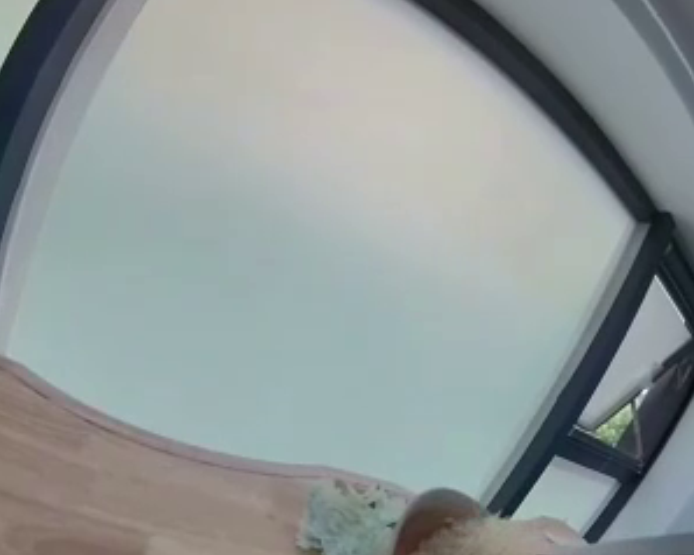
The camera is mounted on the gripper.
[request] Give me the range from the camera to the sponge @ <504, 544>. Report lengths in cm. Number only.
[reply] 10.7
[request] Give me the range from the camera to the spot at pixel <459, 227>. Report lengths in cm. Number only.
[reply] 88.5
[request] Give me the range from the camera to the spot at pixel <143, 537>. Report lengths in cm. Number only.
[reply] 23.9
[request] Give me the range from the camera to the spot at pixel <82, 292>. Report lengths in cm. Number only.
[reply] 68.3
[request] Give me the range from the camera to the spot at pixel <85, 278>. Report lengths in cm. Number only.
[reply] 68.2
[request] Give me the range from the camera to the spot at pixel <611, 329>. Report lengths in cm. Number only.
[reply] 98.3
